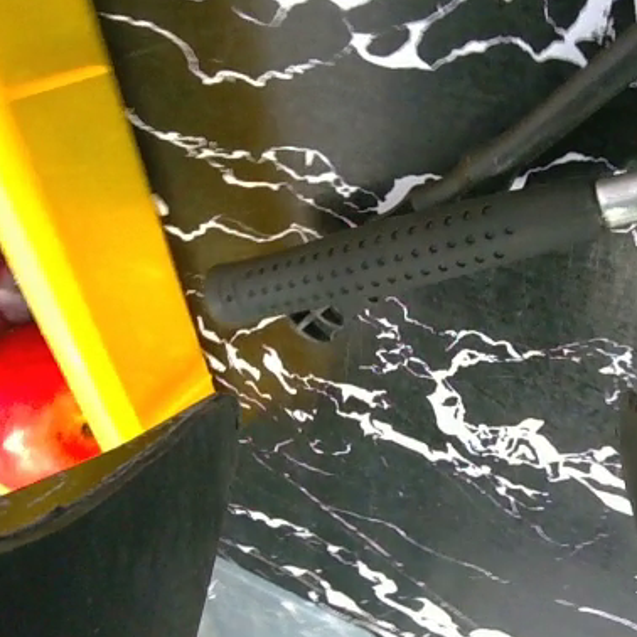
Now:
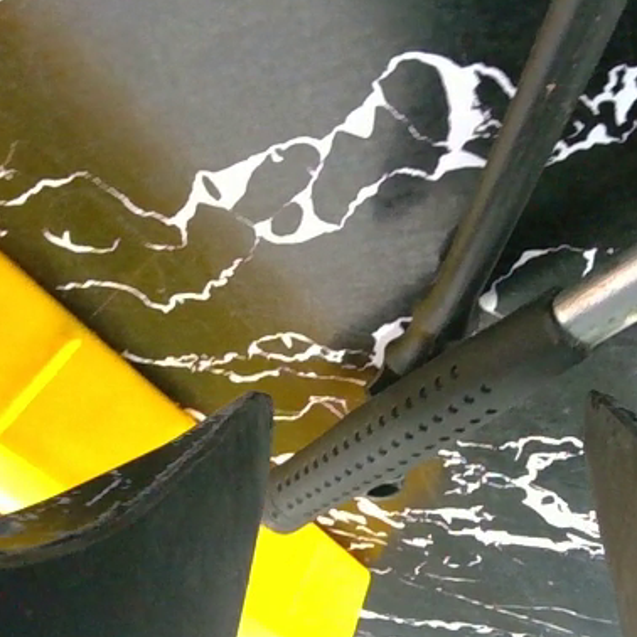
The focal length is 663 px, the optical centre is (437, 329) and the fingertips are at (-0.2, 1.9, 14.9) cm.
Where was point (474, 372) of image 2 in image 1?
[504, 214]
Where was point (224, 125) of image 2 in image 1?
out of view
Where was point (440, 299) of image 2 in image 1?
[495, 153]
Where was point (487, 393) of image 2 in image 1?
[508, 235]
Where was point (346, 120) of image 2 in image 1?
out of view
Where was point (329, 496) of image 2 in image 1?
[298, 294]
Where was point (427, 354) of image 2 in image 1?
[456, 198]
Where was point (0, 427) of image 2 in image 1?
[15, 94]
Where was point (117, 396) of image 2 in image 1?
[107, 142]
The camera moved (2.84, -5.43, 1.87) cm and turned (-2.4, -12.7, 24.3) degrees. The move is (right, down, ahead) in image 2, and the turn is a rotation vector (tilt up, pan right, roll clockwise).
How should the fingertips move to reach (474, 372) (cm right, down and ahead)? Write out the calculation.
Same point in image 1: (504, 214)
Lens distortion: small
With the camera's turn undone = (504, 214) rotated by (2.4, 12.7, -24.3) degrees = (592, 131)
Shift in y = 131 − 372 = -241 px
Pixels from centre = 131 − 329 = -198 px
Depth = (focal length × move down − pixels from centre × move ahead) ÷ shift = (663 × (-5.43) − (-198) × 1.87) ÷ (-241) = (-3600.09 − (-370.26)) ÷ (-241) = -3229.83 ÷ (-241) = 13.4 cm
Right of the camera = (x − centre x) × depth ÷ focal length = (474 − 437) × 13.4 ÷ 663 = 0.7 cm
Down from the camera = (y − centre y) × depth ÷ focal length = (372 − 329) × 13.4 ÷ 663 = 0.9 cm
Offset = (right, down, depth) − fingertips = (0.7, 0.9, 13.4) − (-0.2, 1.9, 14.9) = (0.9, -1.0, -1.5) cm
If I closed now, would that point be between the fingertips? no
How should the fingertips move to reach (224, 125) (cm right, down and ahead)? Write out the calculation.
Same point in image 1: out of view, so can't triangulate
Depth ≈ 14.2 cm
Right of the camera = (x − centre x) × depth ÷ focal length = (224 − 437) × 14.2 ÷ 663 = -4.6 cm
Down from the camera = (y − centre y) × depth ÷ focal length = (125 − 329) × 14.2 ÷ 663 = -4.4 cm
Offset = (right, down, depth) − fingertips = (-4.6, -4.4, 14.2) − (-0.2, 1.9, 14.9) = (-4.4, -6.3, -0.7) cm
If I closed now, would that point be between the fingertips? no
